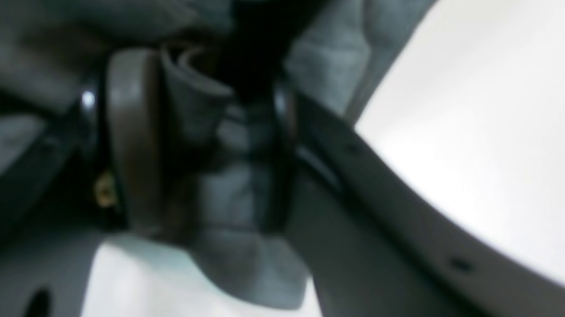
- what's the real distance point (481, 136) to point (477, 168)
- A straight line from point (481, 136) to point (477, 168) would be 1.0 cm long.
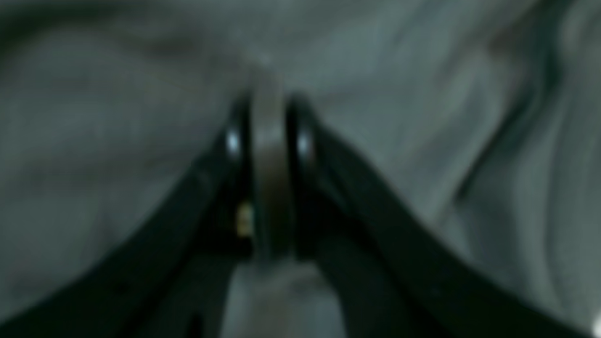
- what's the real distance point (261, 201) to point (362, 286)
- A straight line from point (261, 201) to point (362, 286) would be 3.1 cm long.
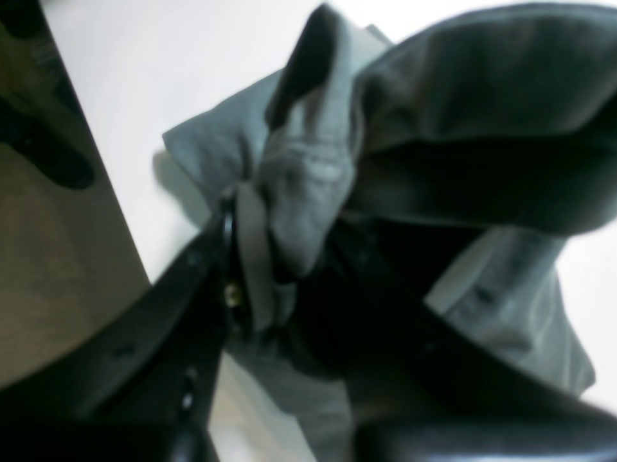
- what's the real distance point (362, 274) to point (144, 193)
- A straight line from point (362, 274) to point (144, 193) would be 16.8 cm long.
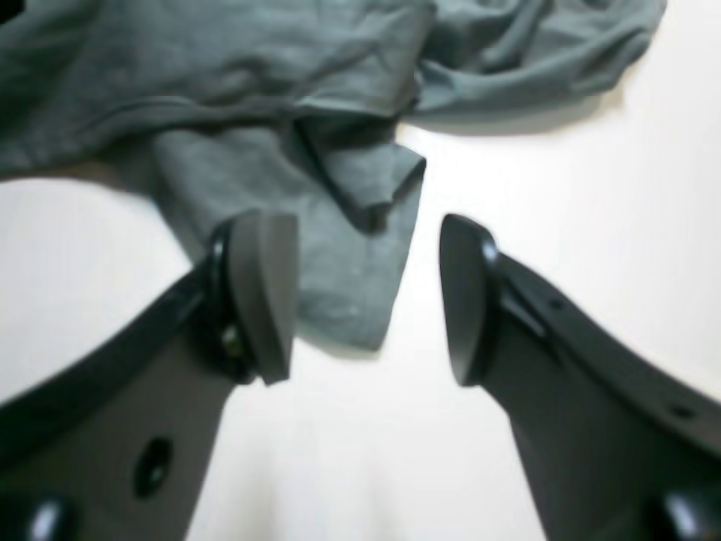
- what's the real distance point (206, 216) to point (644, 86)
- A straight line from point (206, 216) to point (644, 86) would be 32.6 cm long.
